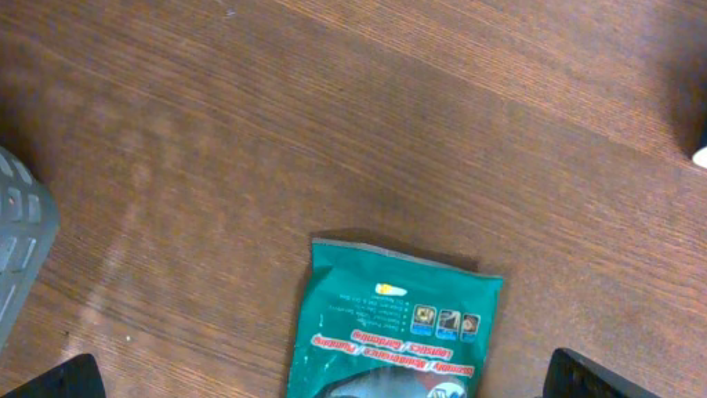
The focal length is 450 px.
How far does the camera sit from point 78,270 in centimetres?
31.4

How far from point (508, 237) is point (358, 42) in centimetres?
19.3

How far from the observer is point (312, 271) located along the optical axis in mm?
331

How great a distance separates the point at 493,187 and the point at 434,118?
0.071 m

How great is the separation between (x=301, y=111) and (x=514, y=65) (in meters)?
0.175

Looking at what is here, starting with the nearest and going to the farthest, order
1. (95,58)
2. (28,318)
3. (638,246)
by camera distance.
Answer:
(28,318), (95,58), (638,246)

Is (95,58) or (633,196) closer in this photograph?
(95,58)

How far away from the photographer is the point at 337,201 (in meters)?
0.342

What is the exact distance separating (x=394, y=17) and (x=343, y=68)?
0.060m

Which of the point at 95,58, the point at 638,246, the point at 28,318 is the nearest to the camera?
the point at 28,318

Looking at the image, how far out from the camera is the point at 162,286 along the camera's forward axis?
1.047ft

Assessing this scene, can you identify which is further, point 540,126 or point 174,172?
point 540,126

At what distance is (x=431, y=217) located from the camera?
1.142 feet

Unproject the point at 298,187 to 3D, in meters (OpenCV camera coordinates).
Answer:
(-0.042, -0.009, 0.340)

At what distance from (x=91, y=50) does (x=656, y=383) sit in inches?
19.88

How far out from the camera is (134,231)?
1.057ft

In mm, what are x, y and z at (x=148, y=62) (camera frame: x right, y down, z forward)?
(-158, -105, 340)

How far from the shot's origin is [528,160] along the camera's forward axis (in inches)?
14.28

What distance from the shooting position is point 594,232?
361mm

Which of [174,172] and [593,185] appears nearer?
[174,172]

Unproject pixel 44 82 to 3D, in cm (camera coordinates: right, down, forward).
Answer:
(-23.5, -8.9, 32.9)

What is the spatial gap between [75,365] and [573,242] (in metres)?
0.357

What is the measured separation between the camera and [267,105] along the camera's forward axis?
1.134ft
